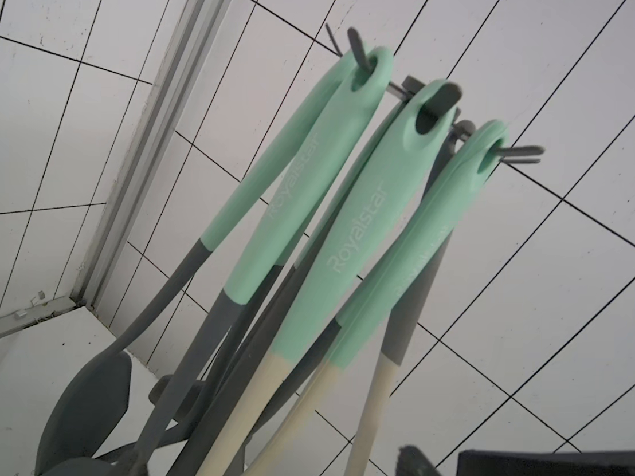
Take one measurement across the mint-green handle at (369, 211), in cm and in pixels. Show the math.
Physical size: about 8.9 cm
Edge pixels: (281, 354), (419, 132)
Size in pixels = sqrt((419 - 281)^2 + (354 - 132)^2) = 261 px
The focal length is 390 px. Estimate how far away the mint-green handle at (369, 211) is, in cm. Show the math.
Distance from the camera = focal length * physical size / size in pixels = 390 * 8.9 / 261 = 13.3 cm
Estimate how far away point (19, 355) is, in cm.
41.5
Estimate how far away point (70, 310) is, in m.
0.53
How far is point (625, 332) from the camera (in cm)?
34.1
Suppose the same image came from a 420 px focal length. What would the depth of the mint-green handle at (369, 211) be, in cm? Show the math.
Distance from the camera = focal length * physical size / size in pixels = 420 * 8.9 / 261 = 14.3 cm
